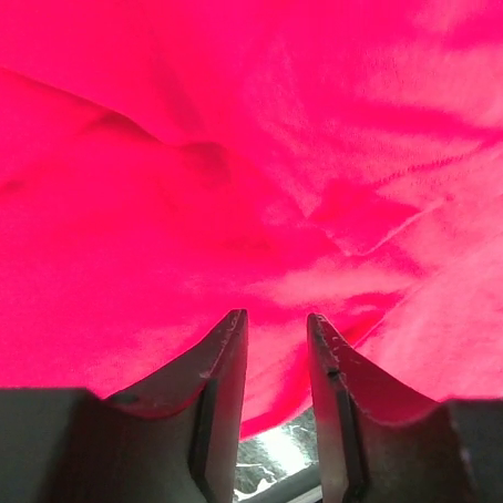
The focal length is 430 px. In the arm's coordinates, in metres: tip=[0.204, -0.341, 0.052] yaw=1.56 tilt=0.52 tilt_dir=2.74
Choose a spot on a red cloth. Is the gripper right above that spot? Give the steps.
Red cloth: at (408, 171)
Going straight down, the gripper lands at: (258, 279)
Gap right in the image ≈ 0.064 m
Gap up in the image ≈ 0.045 m
Image right, in the arm's axes = (cos(yaw), sin(yaw)) = (cos(1.56), sin(1.56)) = (0.011, 1.000)
Image up, in the arm's axes = (-sin(yaw), cos(yaw)) = (-1.000, 0.011)
Move = gap right × image right + gap up × image up = 0.064 × (0.011, 1.000) + 0.045 × (-1.000, 0.011) = (-0.044, 0.064) m
Target = tip + move = (0.204, -0.341) + (-0.044, 0.064) = (0.160, -0.277) m
Distance to move = √((-0.044)² + 0.064²) = 0.078 m
Lined up (within 0.02 m)? 0.078 ≥ 0.02, so no
